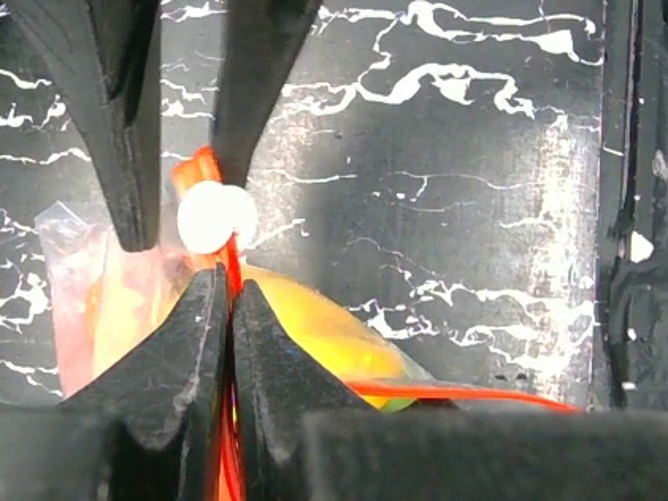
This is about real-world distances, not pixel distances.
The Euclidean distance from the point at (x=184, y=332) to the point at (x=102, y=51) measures 60 mm.
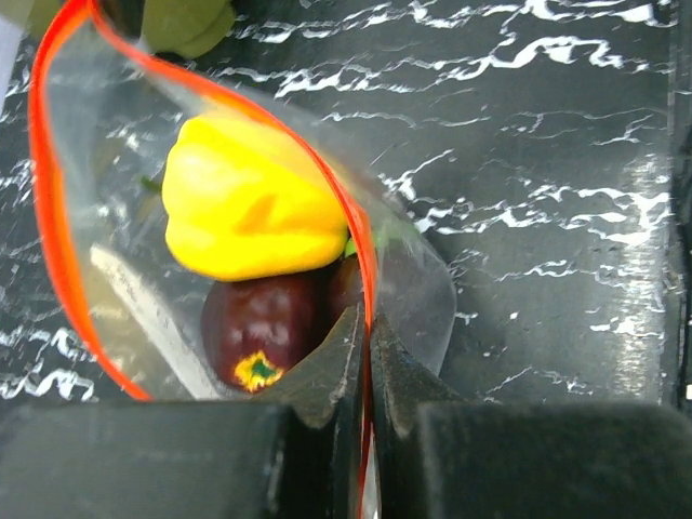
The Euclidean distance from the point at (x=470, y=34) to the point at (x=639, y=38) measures 130 mm.
